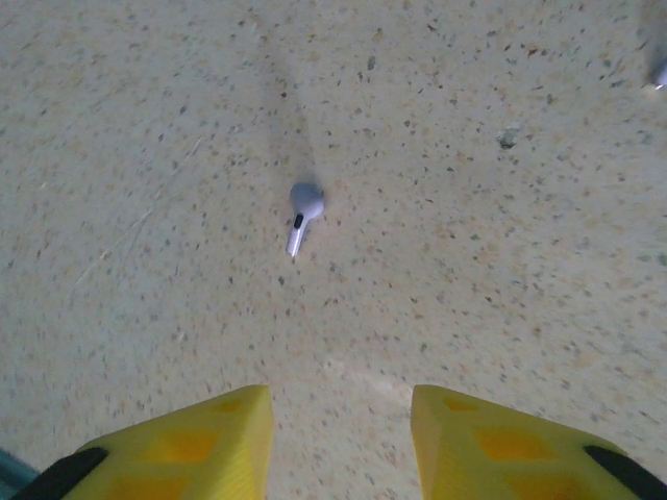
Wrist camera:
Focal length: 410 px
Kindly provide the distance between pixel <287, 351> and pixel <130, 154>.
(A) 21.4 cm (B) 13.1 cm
(B)
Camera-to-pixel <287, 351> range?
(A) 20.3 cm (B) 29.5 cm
(A)
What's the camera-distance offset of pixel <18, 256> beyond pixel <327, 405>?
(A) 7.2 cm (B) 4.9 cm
(B)
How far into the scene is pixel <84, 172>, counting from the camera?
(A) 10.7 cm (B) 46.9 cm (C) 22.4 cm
(C)
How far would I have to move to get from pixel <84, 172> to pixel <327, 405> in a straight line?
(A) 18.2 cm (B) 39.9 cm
(A)
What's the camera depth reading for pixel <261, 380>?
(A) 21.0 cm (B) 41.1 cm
(A)
